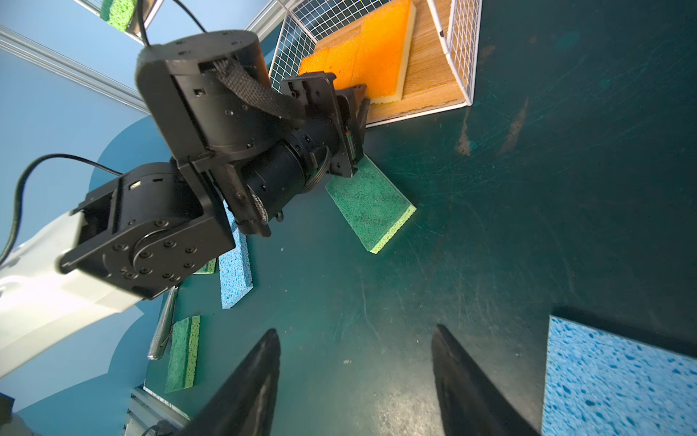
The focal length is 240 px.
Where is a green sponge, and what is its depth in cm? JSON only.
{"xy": [376, 208], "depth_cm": 28.9}
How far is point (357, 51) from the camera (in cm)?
36.1
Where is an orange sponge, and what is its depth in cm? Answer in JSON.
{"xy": [369, 59], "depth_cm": 34.0}
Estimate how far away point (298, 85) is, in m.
0.231
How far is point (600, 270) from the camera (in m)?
0.178
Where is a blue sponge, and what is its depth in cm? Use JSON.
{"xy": [233, 262], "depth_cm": 46.0}
